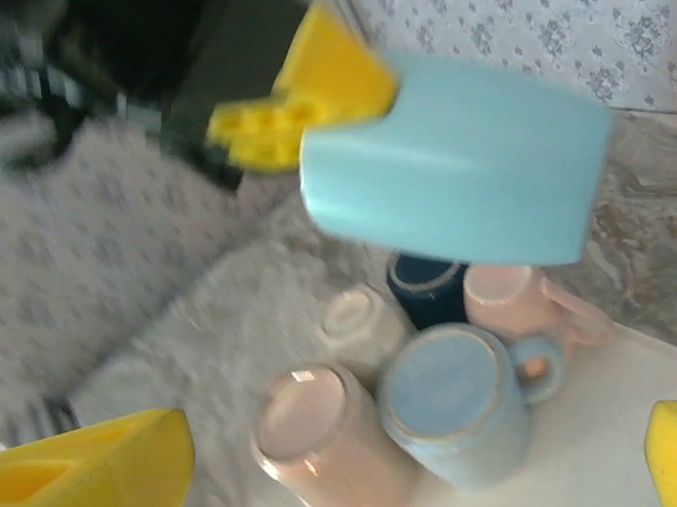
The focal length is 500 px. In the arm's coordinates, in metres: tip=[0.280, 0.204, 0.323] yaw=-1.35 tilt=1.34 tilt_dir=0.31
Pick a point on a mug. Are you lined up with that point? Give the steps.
Mug: at (453, 399)
Spot straight below the gripper: below the picture
Offset right in the picture ≈ -0.057 m
Offset up in the picture ≈ 0.146 m
Picture right, in the arm's axes = (cos(yaw), sin(yaw)) = (cos(-1.35), sin(-1.35)) = (0.219, -0.976)
Picture up, in the arm's axes = (-sin(yaw), cos(yaw)) = (0.976, 0.219)
Move = offset right · picture right + offset up · picture up = -0.057 · (0.219, -0.976) + 0.146 · (0.976, 0.219) = (0.130, 0.088) m
New position = tip + move = (0.280, 0.204) + (0.130, 0.088) = (0.410, 0.292) m
Length of the move = √(0.130² + 0.088²) = 0.157 m
Lined up (within 0.02 m)? 0.157 ≥ 0.02, so no
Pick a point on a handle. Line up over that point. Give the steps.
Handle: at (599, 330)
Spot straight below the gripper: below the picture
Offset right in the picture ≈ 0.052 m
Offset up in the picture ≈ 0.207 m
Picture right, in the arm's axes = (cos(yaw), sin(yaw)) = (cos(-1.35), sin(-1.35)) = (0.219, -0.976)
Picture up, in the arm's axes = (-sin(yaw), cos(yaw)) = (0.976, 0.219)
Move = offset right · picture right + offset up · picture up = 0.052 · (0.219, -0.976) + 0.207 · (0.976, 0.219) = (0.213, -0.005) m
New position = tip + move = (0.280, 0.204) + (0.213, -0.005) = (0.493, 0.199) m
Length of the move = √(0.213² + (-0.005)²) = 0.213 m
Already lined up (within 0.02 m)? 0.213 ≥ 0.02, so no
